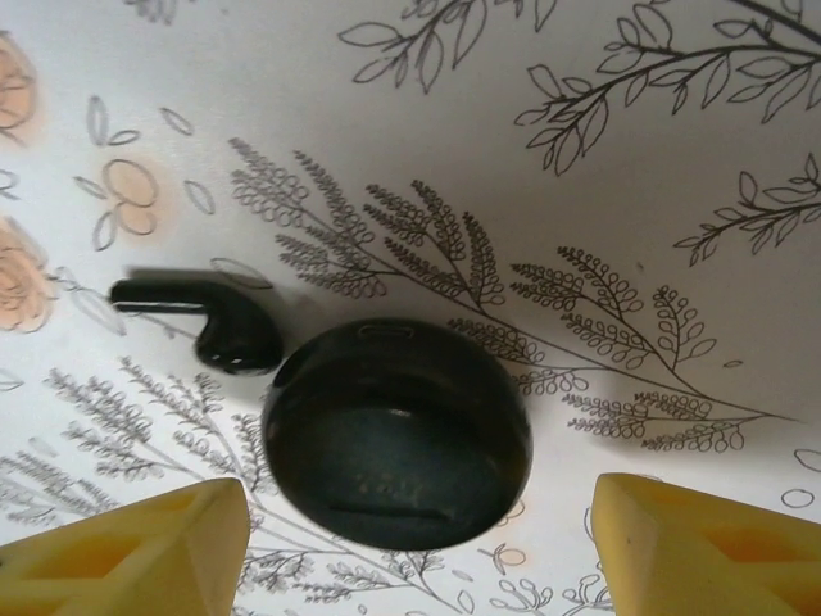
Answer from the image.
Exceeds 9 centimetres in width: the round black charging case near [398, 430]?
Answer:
No
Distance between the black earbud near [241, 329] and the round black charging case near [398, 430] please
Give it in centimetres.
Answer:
Close to 3.4 centimetres.
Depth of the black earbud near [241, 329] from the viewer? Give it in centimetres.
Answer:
Maybe 8.9 centimetres.
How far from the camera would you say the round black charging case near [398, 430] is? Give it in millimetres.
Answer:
Around 80 millimetres.
